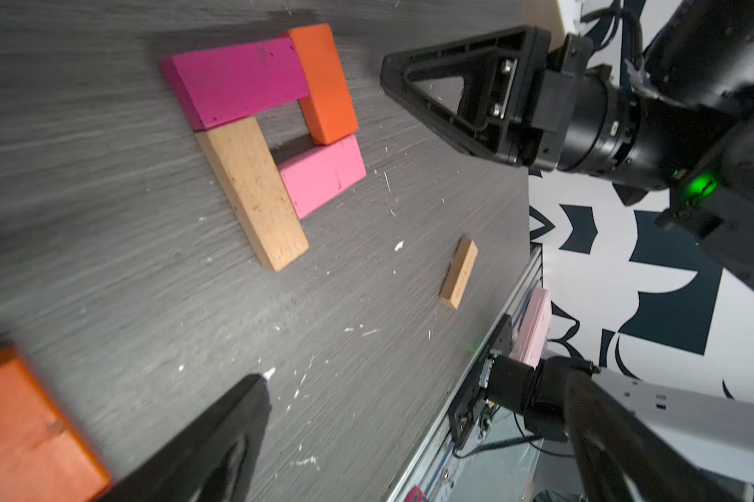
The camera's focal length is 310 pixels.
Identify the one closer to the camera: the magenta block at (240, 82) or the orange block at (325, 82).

The magenta block

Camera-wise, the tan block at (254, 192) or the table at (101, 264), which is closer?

The table

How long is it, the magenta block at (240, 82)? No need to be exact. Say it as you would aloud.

Sixty-two millimetres

